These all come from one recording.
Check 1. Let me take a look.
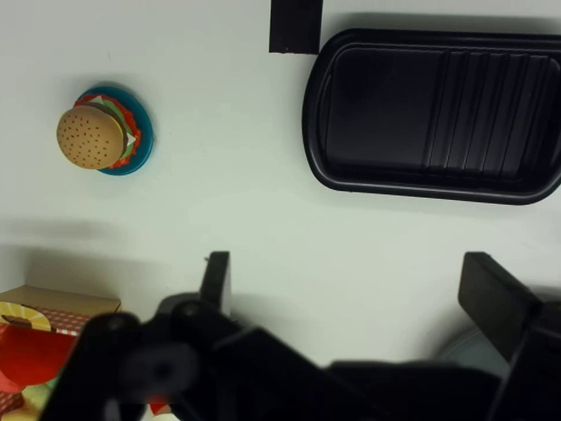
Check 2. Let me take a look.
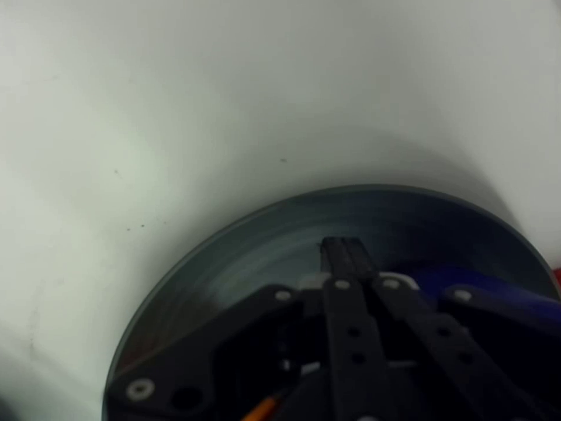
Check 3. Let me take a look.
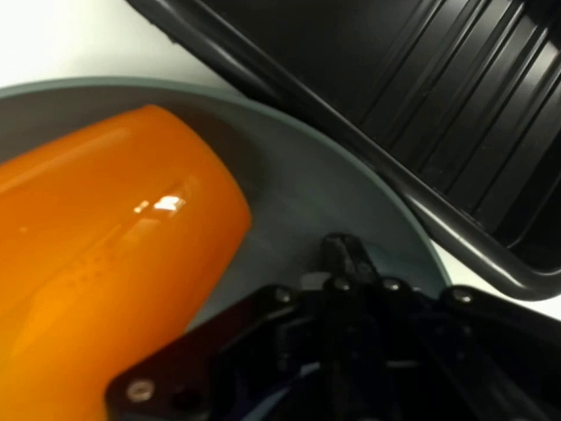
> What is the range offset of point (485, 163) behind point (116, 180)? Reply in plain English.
The gap is 9.1 cm.
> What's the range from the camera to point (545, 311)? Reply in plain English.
Roughly 22.4 cm.
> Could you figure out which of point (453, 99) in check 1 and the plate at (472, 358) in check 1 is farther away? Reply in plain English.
The farther one is the plate at (472, 358) in check 1.
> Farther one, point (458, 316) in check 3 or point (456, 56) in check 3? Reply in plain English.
Point (456, 56) in check 3 is farther.
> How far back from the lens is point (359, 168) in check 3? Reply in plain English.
Approximately 15.7 cm.
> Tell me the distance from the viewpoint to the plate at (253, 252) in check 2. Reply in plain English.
Roughly 21.8 cm.
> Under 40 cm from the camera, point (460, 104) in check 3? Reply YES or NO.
YES
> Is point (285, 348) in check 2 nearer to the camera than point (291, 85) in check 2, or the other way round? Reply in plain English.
Point (285, 348) in check 2 is closest.
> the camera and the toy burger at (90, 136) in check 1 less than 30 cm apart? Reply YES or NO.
NO
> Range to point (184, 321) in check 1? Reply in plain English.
The camera is 10.9 cm from point (184, 321) in check 1.
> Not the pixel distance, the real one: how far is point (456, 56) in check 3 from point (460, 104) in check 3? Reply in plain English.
About 2.1 cm, straight-line.
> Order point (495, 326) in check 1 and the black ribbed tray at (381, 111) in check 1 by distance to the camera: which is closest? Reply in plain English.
Point (495, 326) in check 1 sits closer.
